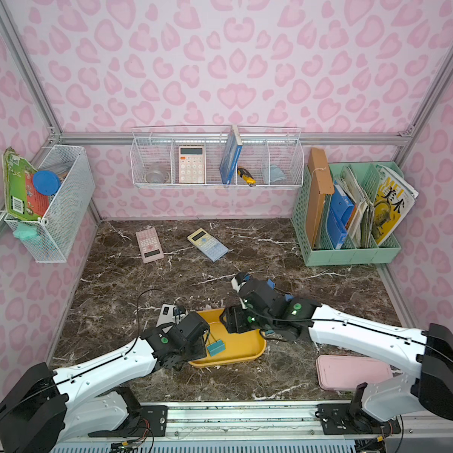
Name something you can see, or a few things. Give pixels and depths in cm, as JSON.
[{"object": "white calculator in shelf", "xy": [190, 159], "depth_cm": 95.5}, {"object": "green file organizer", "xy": [347, 213], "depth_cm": 97.7}, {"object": "blue yellow calculator", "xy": [212, 247], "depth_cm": 111.0}, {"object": "green card package", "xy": [22, 201], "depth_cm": 70.7}, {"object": "mint green sponge", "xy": [23, 230], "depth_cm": 64.5}, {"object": "clear glass bowl", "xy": [154, 177], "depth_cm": 98.4}]
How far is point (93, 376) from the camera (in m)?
0.47
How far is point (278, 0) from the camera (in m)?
0.72
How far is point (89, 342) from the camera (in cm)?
89.2
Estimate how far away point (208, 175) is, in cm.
101.0
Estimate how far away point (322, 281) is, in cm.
102.7
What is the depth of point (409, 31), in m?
0.76
